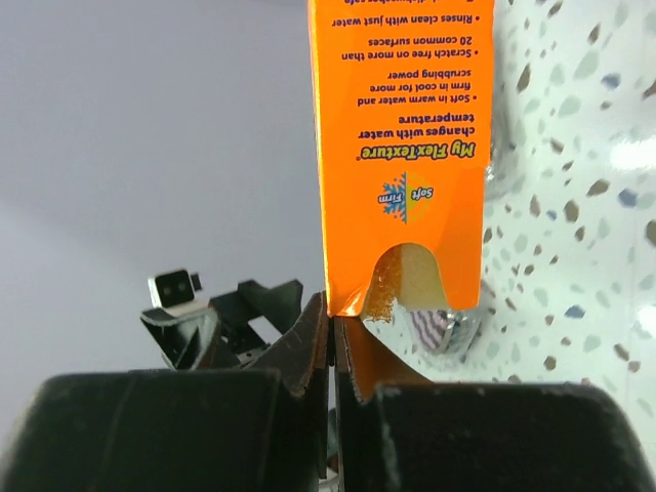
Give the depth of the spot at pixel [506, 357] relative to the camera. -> Looks like 17.2 inches.
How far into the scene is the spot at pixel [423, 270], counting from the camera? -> That's 4.5 inches.
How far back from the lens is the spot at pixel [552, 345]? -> Roughly 14.8 inches from the viewpoint.
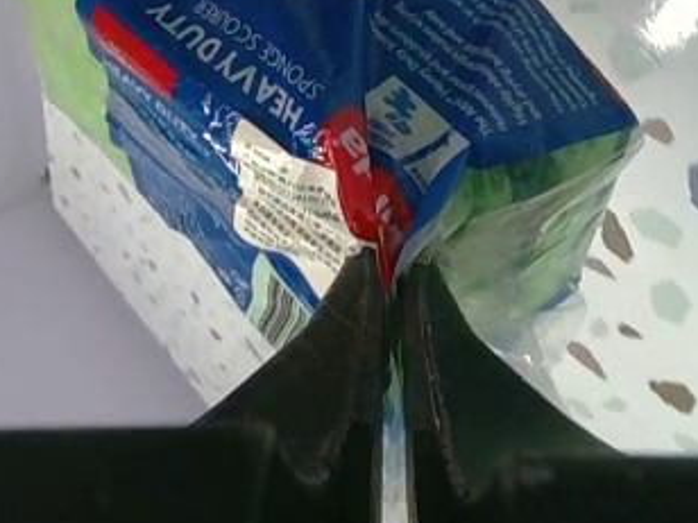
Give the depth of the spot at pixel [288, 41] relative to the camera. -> Looks like 5.6 inches.
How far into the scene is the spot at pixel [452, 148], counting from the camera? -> That's 5.3 inches.
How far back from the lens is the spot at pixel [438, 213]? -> Roughly 5.1 inches from the viewpoint.
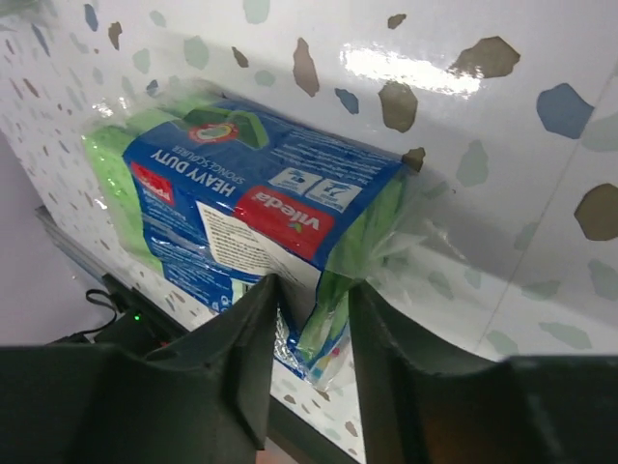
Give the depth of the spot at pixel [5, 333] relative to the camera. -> Looks like 25.3 inches.
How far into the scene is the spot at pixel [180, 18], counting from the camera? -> That's 6.8 inches.
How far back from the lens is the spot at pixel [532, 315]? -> Roughly 5.7 inches from the viewpoint.
